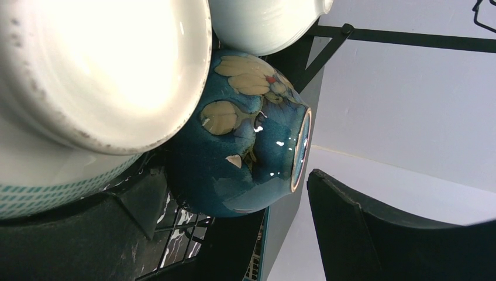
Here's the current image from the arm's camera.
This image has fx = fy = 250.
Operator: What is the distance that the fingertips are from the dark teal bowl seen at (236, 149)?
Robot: about 26 millimeters
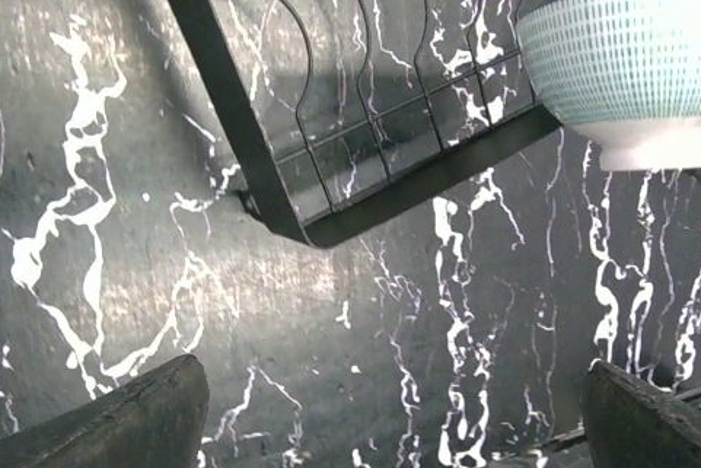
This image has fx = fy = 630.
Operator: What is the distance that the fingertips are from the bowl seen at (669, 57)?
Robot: about 133 millimeters
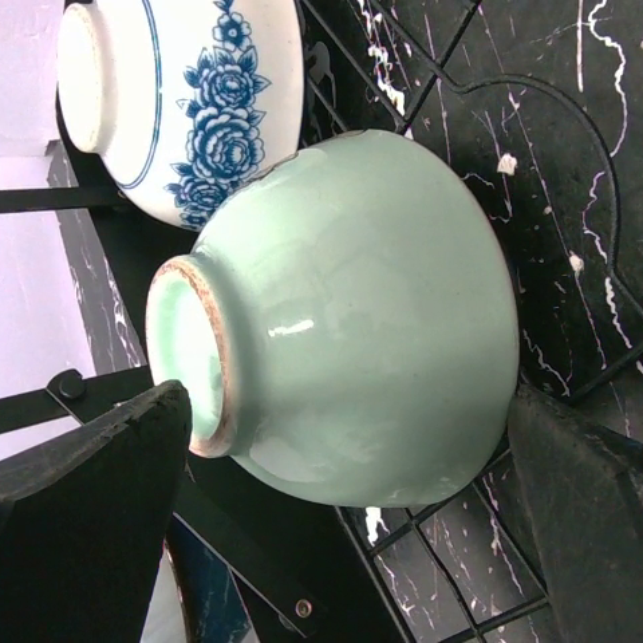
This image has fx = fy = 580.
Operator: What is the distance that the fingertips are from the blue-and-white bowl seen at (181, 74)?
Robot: about 116 millimeters
